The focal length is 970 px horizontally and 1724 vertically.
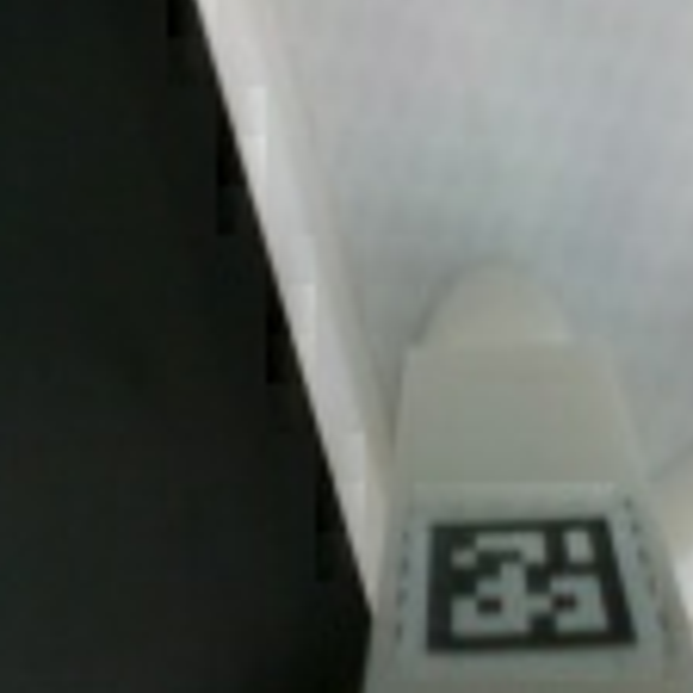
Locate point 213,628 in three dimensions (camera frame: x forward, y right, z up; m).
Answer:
(0.196, -0.026, -0.031)

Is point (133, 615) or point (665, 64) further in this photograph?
point (133, 615)

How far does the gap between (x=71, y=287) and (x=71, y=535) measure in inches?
1.08

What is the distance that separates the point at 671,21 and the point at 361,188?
0.190 ft

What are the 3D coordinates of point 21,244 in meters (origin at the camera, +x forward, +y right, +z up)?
(0.190, -0.059, 0.010)

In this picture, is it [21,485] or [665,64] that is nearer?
[665,64]

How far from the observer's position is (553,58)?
174 mm

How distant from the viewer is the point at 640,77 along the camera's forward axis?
17.3 centimetres

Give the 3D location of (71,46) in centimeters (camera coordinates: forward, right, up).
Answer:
(18.4, -4.8, 3.0)

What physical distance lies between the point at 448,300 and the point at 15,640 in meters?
0.093

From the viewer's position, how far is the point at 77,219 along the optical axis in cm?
18.8

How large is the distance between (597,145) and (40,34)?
0.100 m

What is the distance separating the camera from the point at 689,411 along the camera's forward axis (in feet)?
0.588

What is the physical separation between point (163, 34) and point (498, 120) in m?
0.060

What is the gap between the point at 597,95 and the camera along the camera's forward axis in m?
0.174

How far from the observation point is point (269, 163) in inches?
6.40

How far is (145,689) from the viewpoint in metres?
0.199

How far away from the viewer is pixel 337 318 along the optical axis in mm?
168

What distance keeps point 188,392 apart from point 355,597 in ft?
0.127

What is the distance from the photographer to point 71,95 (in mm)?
186
